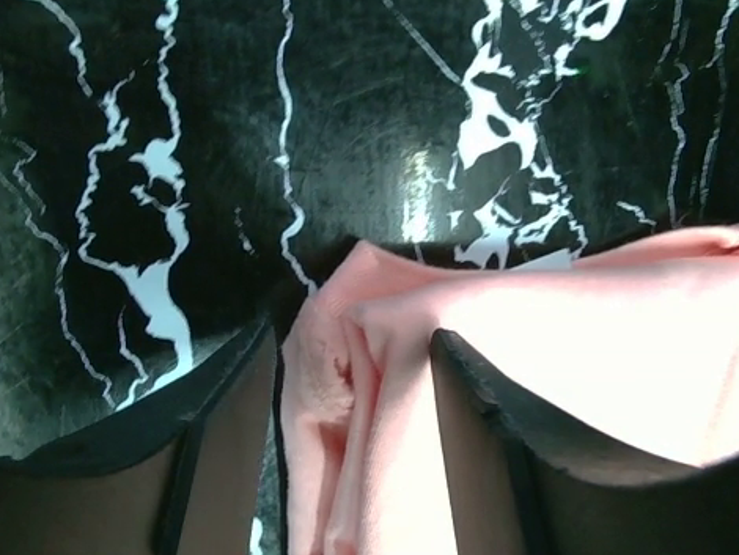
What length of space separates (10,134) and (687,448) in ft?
0.80

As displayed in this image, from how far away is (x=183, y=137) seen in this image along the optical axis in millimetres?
138

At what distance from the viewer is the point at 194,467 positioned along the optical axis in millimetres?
84

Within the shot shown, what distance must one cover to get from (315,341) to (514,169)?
78 millimetres

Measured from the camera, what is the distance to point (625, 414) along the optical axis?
21.3 centimetres

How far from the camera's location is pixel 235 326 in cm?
15.5

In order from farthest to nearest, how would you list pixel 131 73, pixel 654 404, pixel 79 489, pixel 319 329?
1. pixel 654 404
2. pixel 319 329
3. pixel 131 73
4. pixel 79 489

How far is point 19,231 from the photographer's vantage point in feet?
0.42

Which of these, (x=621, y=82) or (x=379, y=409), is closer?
(x=379, y=409)

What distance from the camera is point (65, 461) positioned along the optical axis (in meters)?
0.07

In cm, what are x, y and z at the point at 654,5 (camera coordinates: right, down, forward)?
(8.8, -8.4, 18.8)

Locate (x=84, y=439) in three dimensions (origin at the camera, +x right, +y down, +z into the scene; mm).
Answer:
(-39, 22, 82)

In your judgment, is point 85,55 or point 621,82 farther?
point 621,82

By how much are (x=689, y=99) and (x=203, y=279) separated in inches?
6.70

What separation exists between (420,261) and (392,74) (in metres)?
0.05

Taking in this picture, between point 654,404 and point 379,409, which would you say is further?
point 654,404

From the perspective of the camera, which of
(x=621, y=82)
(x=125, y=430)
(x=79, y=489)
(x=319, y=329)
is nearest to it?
(x=79, y=489)

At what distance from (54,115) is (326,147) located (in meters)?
0.06

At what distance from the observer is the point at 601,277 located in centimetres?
19.3

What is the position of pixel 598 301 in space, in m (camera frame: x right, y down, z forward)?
(0.071, 0.007, 0.192)

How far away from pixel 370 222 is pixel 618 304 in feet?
0.29

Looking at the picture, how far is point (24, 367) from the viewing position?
137mm

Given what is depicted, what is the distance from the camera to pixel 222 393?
103 millimetres
